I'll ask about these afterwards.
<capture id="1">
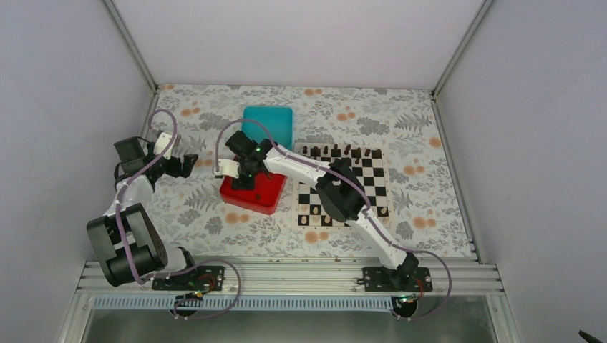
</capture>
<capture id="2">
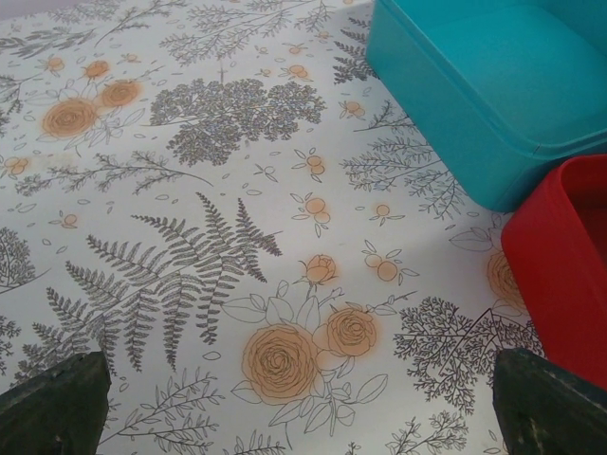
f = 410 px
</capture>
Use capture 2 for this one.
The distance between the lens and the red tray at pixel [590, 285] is 7.3 in.
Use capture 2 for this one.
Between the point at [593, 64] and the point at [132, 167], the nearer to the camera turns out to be the point at [132, 167].
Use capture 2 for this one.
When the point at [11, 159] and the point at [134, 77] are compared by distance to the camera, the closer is the point at [11, 159].
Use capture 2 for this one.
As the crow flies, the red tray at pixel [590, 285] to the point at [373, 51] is 8.9 in.
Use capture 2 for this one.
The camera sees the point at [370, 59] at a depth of 13.0 in.
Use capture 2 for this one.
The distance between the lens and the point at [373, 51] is 12.7 in.
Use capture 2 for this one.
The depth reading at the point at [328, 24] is 14.2 in.
